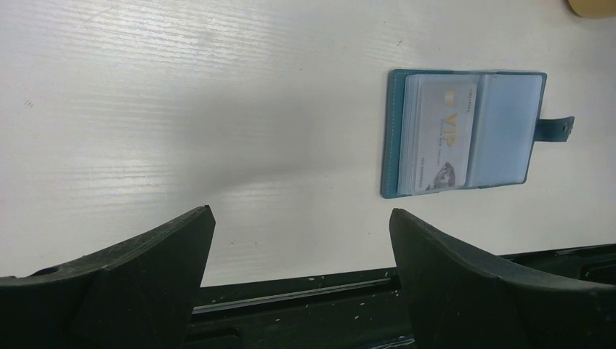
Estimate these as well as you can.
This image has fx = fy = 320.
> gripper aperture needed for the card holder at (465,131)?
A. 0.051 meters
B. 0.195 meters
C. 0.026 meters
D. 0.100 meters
D.
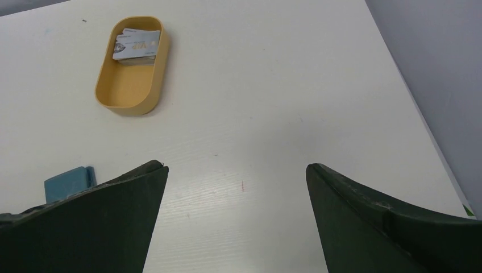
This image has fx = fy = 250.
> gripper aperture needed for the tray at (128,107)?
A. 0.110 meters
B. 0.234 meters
A.
